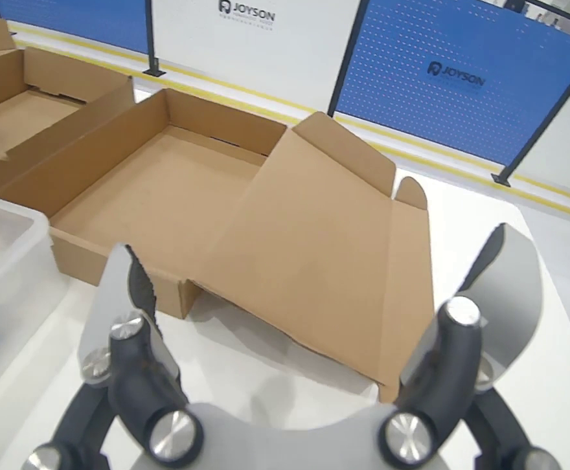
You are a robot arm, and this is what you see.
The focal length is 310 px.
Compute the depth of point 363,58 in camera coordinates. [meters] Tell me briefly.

Looking through the camera, point 363,58 is about 2.09 m away.

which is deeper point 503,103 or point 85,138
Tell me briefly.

Measured from the camera, the farther of point 503,103 and point 85,138 is point 503,103.

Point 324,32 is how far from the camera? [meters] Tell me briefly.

In this image, the depth of point 324,32 is roughly 2.05 m.

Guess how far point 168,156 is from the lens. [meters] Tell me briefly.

Point 168,156 lies at roughly 0.48 m from the camera.

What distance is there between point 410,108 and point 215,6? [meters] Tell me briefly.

The segment joining point 410,108 and point 215,6 has a length of 1.57 m.

